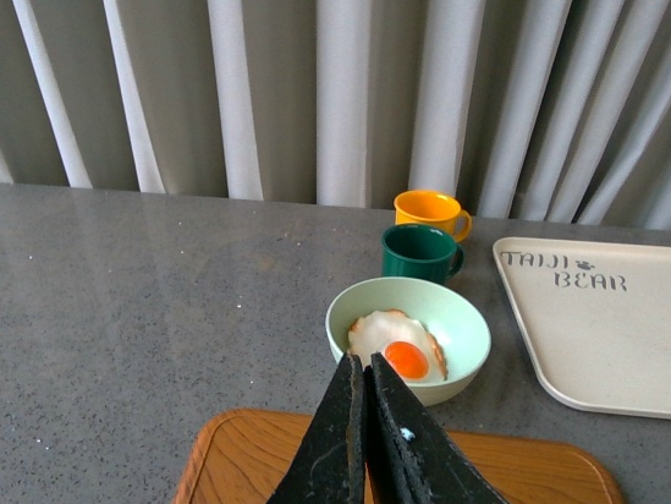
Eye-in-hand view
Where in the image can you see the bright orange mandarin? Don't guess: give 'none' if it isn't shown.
none
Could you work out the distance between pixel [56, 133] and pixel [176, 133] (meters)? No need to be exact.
0.17 metres
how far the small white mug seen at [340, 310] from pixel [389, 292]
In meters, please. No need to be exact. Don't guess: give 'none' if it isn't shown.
none
